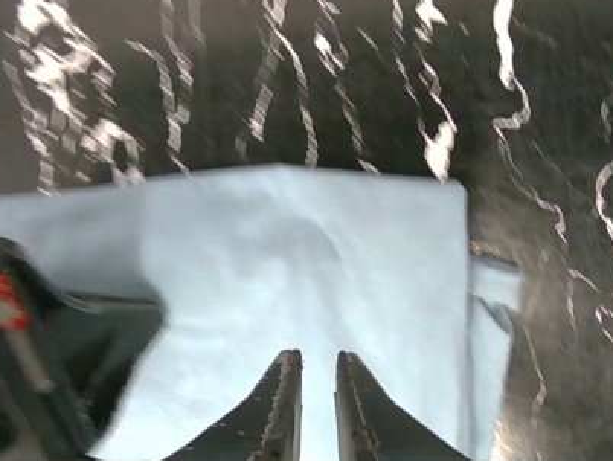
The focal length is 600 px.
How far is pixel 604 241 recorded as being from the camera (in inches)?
11.75

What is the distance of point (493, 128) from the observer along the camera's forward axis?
0.309 m

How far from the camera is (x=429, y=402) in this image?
294 millimetres

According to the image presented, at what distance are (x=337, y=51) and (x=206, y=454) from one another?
27.5cm

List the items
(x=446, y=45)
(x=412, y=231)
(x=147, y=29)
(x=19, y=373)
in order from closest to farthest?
(x=19, y=373), (x=412, y=231), (x=446, y=45), (x=147, y=29)

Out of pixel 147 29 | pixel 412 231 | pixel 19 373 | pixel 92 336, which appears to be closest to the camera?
pixel 19 373

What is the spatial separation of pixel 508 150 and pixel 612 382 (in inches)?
5.21

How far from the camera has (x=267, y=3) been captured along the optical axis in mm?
332

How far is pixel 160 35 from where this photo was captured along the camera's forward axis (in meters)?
0.346

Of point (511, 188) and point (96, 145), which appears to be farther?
point (96, 145)

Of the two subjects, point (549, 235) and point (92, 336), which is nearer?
point (92, 336)

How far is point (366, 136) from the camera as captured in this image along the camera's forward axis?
32.3 cm

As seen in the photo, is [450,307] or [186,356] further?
[186,356]

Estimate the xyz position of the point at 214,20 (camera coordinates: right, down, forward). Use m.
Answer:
(-0.050, -0.114, 0.339)

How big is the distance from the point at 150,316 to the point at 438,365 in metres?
0.144

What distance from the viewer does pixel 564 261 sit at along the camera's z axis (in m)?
0.303

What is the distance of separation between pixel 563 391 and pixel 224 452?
273mm

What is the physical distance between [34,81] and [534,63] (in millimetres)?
281

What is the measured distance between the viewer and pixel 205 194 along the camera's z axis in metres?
0.318

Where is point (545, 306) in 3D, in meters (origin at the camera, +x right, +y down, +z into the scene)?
(0.125, 0.039, 0.306)

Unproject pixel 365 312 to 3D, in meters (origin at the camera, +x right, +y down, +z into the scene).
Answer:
(0.030, 0.041, 0.300)

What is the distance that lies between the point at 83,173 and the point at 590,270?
0.949ft

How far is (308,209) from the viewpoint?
30.5cm
